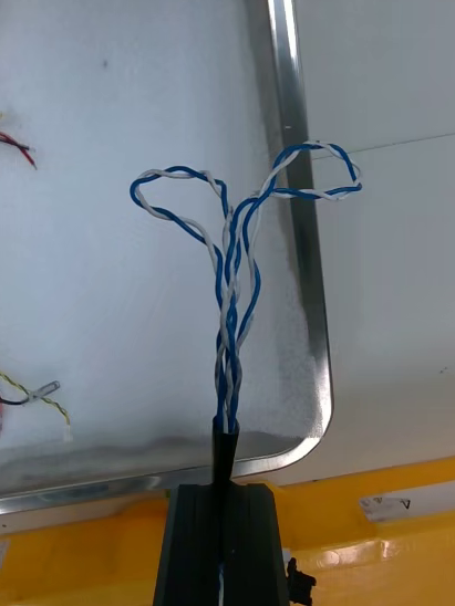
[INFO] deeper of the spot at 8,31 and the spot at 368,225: The spot at 368,225.
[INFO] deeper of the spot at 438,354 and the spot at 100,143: The spot at 438,354.
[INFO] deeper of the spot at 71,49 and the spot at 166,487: The spot at 166,487.
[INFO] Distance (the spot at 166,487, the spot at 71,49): 23.3 centimetres.
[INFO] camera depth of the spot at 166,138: 21.9 centimetres.
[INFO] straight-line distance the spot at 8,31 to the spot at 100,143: 6.5 centimetres.
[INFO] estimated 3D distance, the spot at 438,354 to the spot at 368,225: 9.5 centimetres.
